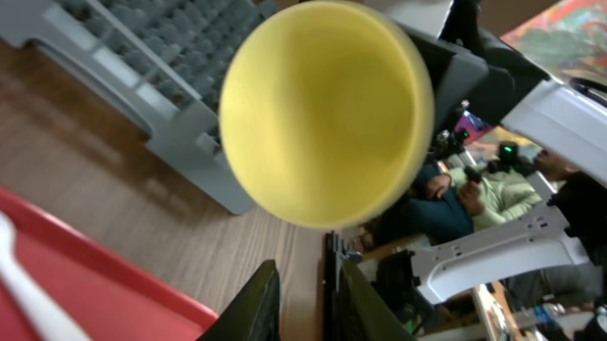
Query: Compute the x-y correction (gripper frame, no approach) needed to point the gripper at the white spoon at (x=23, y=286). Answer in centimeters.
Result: Left 21.4 cm, then down 12.1 cm
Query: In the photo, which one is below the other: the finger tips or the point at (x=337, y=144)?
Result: The finger tips
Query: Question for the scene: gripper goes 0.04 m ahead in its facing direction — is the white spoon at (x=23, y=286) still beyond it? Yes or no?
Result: Yes
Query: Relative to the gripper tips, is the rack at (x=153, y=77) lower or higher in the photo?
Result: Higher
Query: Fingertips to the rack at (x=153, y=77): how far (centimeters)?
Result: 33.2 cm
